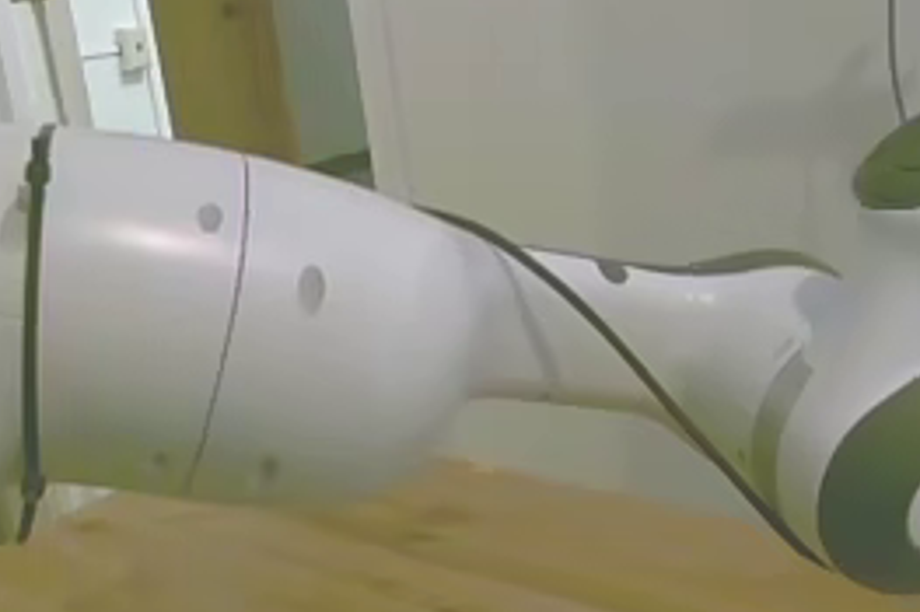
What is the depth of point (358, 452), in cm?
40.9
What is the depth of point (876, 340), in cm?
47.4
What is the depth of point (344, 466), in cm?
41.1
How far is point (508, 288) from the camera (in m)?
0.52
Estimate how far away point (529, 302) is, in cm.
53.3
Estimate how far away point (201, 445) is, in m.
0.39
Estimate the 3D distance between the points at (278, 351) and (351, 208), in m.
0.05
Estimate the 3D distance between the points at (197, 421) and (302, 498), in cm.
4.2
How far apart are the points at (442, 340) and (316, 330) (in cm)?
4.7
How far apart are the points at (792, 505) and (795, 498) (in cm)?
0.5
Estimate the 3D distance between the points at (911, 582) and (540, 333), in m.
0.16
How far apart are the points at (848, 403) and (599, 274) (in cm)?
12.0
